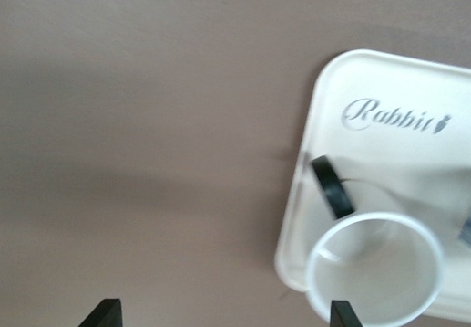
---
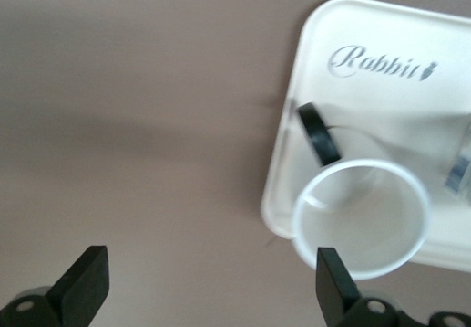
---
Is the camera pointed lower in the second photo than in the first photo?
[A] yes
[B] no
[A] yes
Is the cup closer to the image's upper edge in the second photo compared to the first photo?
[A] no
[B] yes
[B] yes
